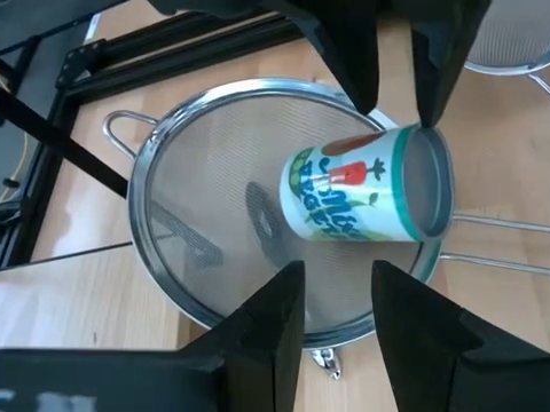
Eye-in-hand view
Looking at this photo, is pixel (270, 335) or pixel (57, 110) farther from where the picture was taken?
Pixel (57, 110)

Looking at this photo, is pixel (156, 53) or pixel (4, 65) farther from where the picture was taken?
Pixel (4, 65)

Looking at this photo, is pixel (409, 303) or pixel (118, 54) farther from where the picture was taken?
Pixel (118, 54)

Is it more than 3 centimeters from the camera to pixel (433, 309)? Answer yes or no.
Yes

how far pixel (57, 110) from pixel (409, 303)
48.3 centimeters

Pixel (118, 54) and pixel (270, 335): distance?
46.5 centimeters

